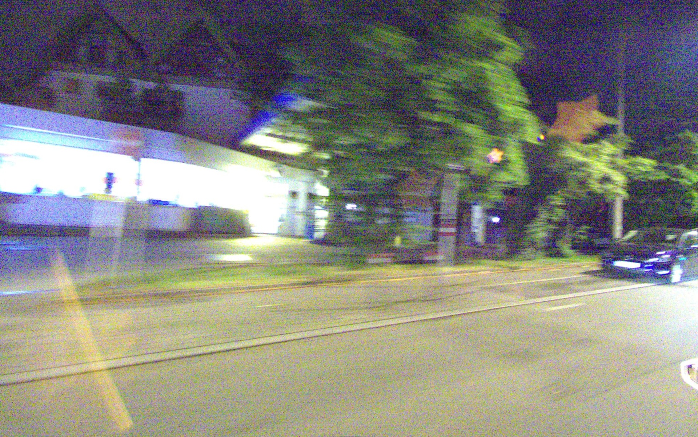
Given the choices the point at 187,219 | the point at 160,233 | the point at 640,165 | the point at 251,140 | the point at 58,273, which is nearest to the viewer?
the point at 58,273

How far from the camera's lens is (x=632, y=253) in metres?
10.0

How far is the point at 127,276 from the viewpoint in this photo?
679 centimetres

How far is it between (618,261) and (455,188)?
4.94 meters

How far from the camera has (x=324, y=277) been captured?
7.94 meters

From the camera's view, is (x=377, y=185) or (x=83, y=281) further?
(x=377, y=185)

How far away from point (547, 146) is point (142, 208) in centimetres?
1577

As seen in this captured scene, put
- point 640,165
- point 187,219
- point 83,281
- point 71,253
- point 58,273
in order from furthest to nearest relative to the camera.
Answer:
point 187,219, point 640,165, point 71,253, point 58,273, point 83,281

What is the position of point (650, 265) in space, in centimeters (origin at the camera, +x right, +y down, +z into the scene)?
(811, 115, 971)

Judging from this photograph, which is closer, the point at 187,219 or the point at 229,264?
the point at 229,264

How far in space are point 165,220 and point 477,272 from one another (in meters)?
13.2

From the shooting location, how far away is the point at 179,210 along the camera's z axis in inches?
636

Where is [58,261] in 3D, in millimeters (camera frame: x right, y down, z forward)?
(-7125, 947, 8693)

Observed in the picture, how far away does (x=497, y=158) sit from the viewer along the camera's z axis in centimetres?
858

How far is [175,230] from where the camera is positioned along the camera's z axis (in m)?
15.3

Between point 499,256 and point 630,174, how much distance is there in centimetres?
745

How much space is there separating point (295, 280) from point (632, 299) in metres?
6.83

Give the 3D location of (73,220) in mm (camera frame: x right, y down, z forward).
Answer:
(-11036, -27, 14197)

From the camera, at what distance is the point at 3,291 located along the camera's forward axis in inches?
238

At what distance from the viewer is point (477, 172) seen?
875cm

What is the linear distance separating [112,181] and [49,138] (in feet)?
8.09

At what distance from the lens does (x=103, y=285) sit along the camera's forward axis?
639cm

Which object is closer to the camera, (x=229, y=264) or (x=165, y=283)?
(x=165, y=283)
